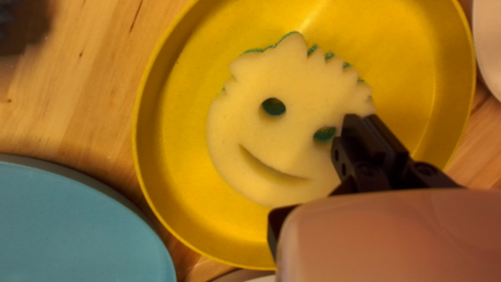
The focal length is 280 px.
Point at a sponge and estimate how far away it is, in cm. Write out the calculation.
Location: (291, 138)
Opposite edges: (247, 198), (321, 49)
Size in the image = sqrt((321 - 247)^2 + (198 - 49)^2) = 166 px
Real size ≈ 9.6 cm
Depth = focal length * real size / size in the image = 280 * 9.6 / 166 = 16.2 cm
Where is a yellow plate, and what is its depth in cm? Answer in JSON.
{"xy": [173, 104], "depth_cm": 18.6}
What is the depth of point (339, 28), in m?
0.19
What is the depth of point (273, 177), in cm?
17.1
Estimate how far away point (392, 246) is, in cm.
6.4
